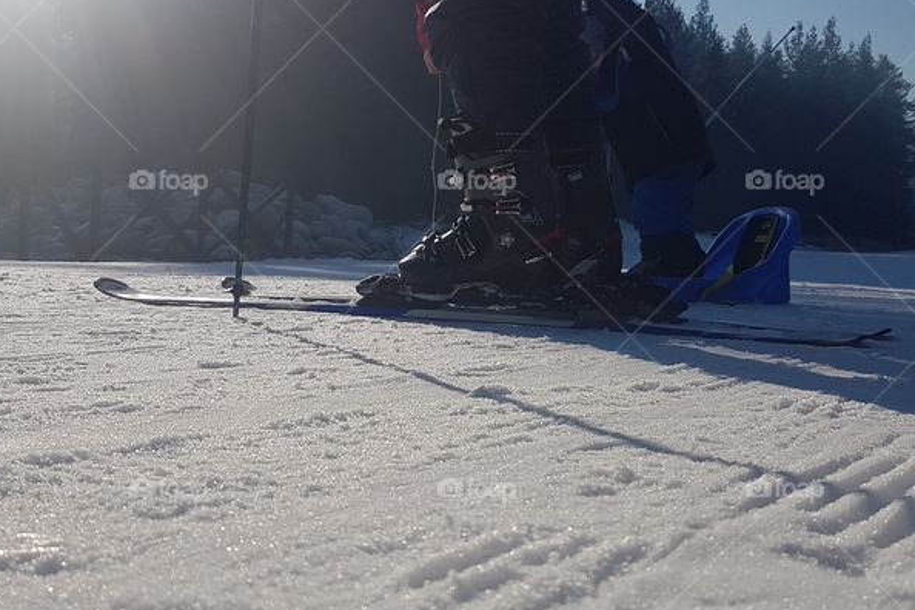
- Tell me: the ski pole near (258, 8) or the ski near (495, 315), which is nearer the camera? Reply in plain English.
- I'd say the ski.
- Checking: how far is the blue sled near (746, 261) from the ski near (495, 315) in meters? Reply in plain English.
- Somewhere around 1.06 meters.
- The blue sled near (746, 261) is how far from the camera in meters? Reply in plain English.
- Close to 3.03 meters.
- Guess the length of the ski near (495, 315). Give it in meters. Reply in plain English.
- Roughly 1.42 meters.
